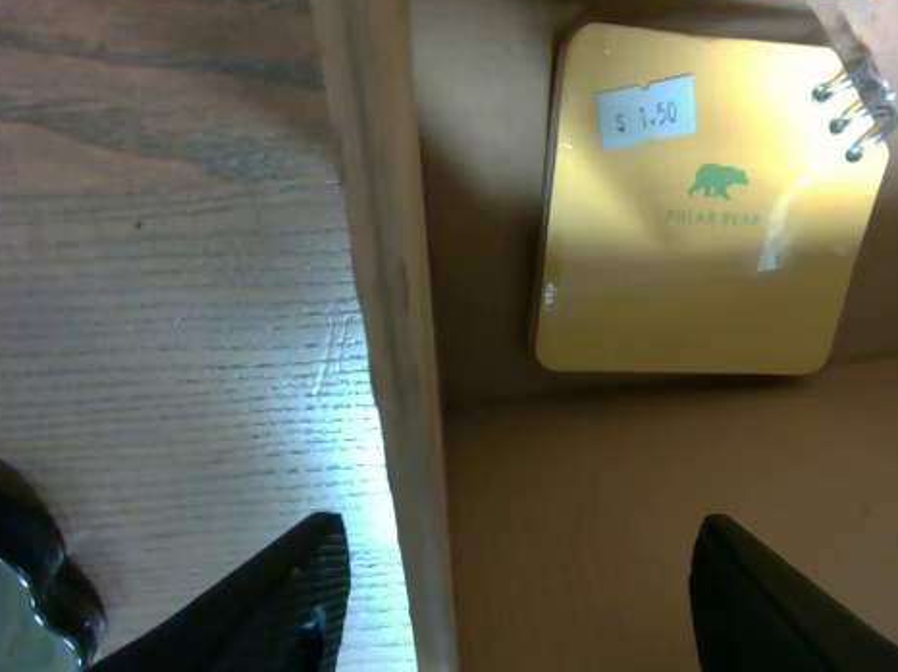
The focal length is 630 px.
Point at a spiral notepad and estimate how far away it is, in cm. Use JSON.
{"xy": [717, 164], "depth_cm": 14.6}
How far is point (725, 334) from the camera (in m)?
0.166
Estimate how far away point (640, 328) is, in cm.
16.2
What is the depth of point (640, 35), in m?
0.132
